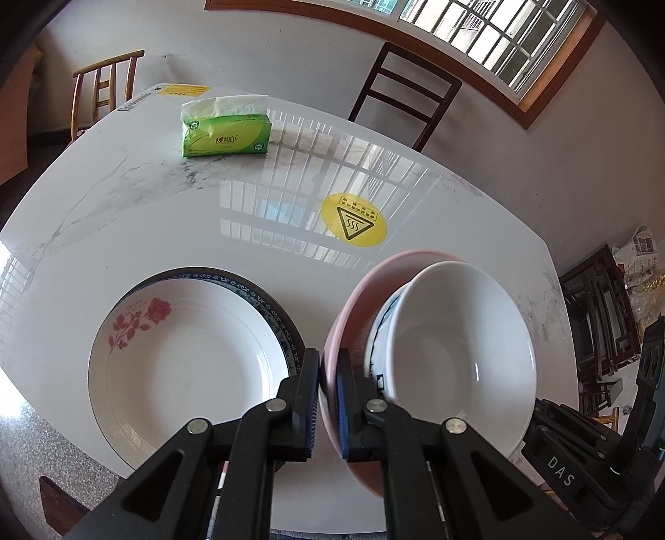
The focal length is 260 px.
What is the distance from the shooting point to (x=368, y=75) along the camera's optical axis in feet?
2.360

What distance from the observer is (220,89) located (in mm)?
444

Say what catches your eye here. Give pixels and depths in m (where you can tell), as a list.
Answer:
- white bowl (461, 345): 0.155 m
- pink bowl (353, 299)
- green tissue pack (227, 139): 0.301 m
- yellow warning sticker (353, 220): 0.346 m
- blue-rimmed plate (266, 299): 0.223 m

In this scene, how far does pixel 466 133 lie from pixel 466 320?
1199 millimetres

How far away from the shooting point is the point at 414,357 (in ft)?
0.476

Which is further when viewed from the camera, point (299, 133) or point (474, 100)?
point (474, 100)

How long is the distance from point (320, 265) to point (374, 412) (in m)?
0.230

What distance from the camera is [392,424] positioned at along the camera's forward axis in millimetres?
68

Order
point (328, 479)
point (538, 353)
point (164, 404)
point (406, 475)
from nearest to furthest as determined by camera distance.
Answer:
point (406, 475), point (164, 404), point (328, 479), point (538, 353)

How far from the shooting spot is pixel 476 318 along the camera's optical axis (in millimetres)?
149

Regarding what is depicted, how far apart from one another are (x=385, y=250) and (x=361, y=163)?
200 mm

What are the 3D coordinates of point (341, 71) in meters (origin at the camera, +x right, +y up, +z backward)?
(0.057, 0.888, -0.768)

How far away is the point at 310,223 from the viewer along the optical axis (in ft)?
1.045

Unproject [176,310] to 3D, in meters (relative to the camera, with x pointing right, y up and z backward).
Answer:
(-0.135, -0.021, -0.197)

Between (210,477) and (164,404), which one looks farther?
(164,404)

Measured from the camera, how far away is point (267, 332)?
198 millimetres

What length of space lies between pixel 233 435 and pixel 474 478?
2.80 inches

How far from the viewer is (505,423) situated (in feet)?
0.364
